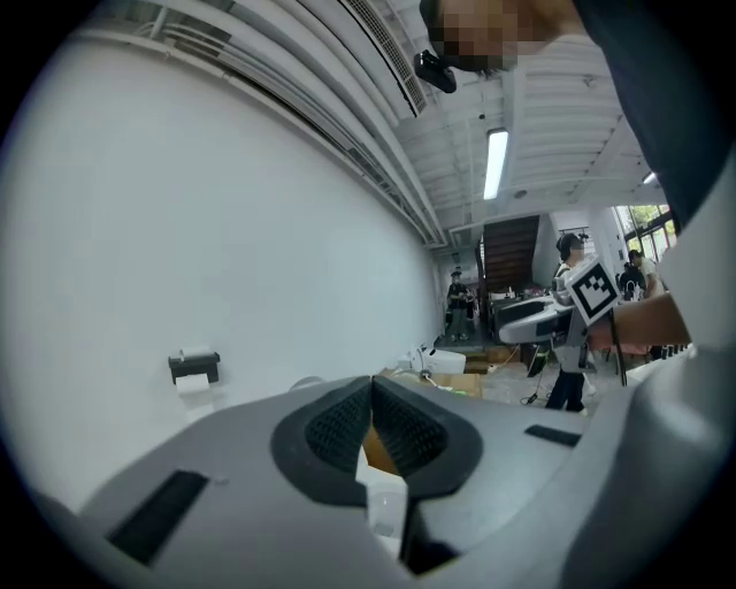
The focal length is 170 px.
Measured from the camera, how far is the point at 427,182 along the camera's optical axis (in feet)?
6.662

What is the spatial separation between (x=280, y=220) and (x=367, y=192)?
1.194 meters

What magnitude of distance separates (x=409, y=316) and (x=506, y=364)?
2.000m

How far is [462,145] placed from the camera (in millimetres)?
1380

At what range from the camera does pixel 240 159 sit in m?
0.612

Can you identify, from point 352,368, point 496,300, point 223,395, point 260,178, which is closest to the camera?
point 223,395

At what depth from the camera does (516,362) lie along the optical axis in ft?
7.507

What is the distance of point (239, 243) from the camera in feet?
2.079

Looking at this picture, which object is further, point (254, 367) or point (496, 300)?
point (496, 300)

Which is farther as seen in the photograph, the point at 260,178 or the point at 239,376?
the point at 260,178

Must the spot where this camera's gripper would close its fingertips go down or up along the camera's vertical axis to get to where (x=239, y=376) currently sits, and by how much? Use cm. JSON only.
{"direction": "down", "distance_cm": 27.9}

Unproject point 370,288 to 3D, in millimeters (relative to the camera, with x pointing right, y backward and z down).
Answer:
(42, -1505, -55)

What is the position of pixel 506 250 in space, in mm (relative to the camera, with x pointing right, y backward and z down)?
(3093, -3158, -976)

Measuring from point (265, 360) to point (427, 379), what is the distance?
1085 millimetres

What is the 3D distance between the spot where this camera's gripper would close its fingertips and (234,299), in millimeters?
728

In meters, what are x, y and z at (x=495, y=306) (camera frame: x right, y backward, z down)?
(2.318, -2.703, 0.219)

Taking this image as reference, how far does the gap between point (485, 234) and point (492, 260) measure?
755 millimetres

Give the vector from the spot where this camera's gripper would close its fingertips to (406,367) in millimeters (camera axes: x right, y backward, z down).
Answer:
(368, -1414, 628)

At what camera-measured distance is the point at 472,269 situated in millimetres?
4220

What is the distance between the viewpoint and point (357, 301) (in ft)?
4.295

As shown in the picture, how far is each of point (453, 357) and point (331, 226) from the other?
7.009 ft

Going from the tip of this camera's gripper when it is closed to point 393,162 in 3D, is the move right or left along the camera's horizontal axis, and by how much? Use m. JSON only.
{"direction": "right", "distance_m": 0.275}

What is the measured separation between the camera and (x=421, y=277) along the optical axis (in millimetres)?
3045

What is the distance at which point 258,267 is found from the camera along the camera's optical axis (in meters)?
0.703

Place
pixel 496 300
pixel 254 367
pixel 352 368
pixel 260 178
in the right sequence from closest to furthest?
pixel 254 367
pixel 260 178
pixel 352 368
pixel 496 300

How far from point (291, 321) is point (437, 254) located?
14.216 feet

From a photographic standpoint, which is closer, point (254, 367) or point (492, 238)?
point (254, 367)
